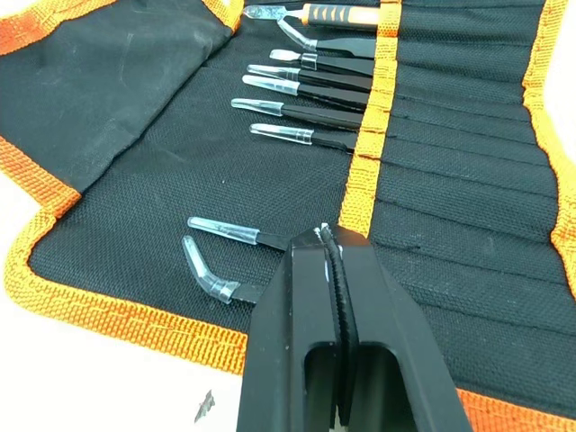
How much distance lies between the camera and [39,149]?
13.1 cm

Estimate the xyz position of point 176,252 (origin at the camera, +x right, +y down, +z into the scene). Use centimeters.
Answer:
(-3.4, 1.2, 10.7)

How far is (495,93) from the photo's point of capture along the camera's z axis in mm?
154

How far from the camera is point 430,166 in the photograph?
12.5cm

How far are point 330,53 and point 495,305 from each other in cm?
13.1

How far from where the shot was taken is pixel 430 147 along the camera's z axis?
0.431ft

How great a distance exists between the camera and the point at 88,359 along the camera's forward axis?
0.300 feet

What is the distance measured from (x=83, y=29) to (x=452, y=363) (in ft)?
0.685

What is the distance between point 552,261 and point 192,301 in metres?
0.107

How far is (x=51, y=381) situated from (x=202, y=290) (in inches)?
1.70

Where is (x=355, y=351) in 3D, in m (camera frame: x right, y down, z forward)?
(0.011, 0.023, 0.058)

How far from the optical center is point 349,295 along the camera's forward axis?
6.5 centimetres

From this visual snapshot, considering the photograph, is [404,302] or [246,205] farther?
[246,205]

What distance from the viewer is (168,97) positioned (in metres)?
0.153

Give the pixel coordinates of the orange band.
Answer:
[374, 107]

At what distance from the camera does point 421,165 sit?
126 mm

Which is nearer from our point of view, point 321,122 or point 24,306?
point 24,306

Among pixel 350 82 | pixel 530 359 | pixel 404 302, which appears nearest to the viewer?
pixel 404 302
